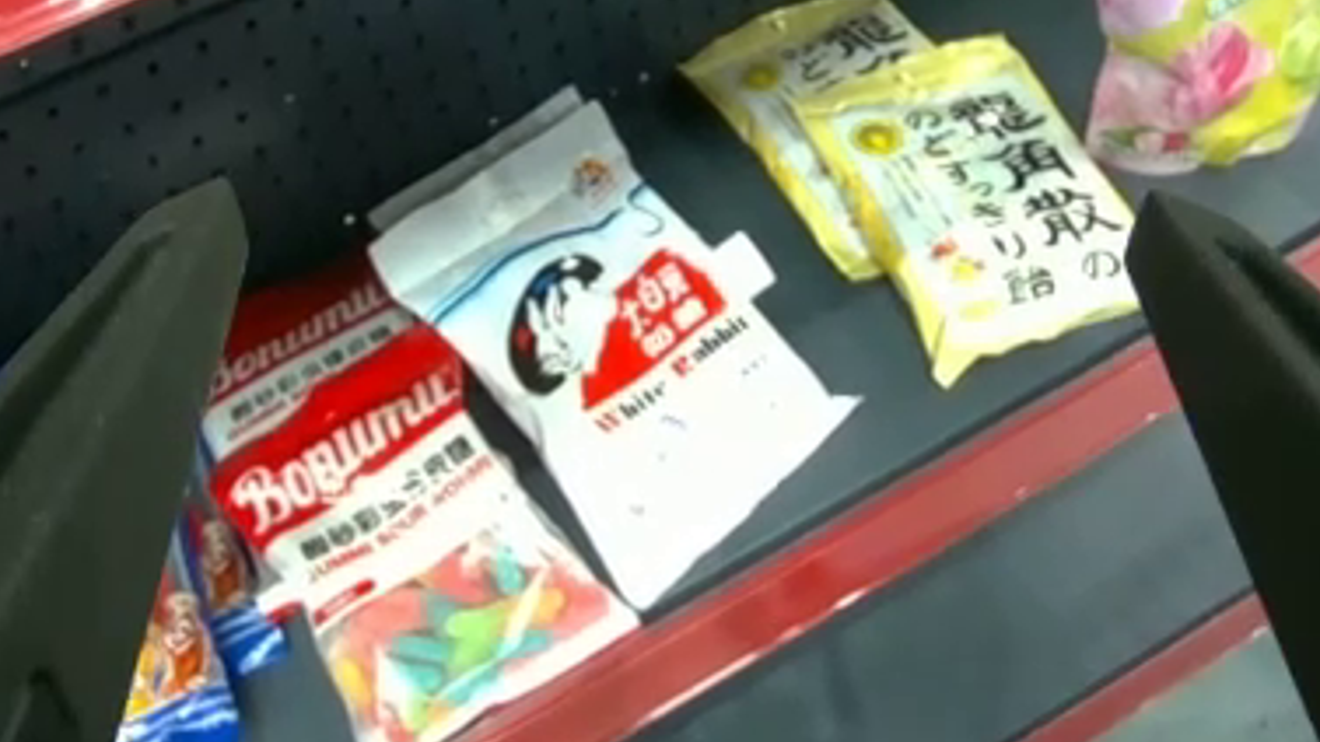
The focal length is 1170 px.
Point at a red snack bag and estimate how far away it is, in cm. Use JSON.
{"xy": [456, 603], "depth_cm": 49.8}
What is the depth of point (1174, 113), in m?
0.579
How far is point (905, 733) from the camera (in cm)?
83.2
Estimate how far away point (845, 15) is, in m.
0.687
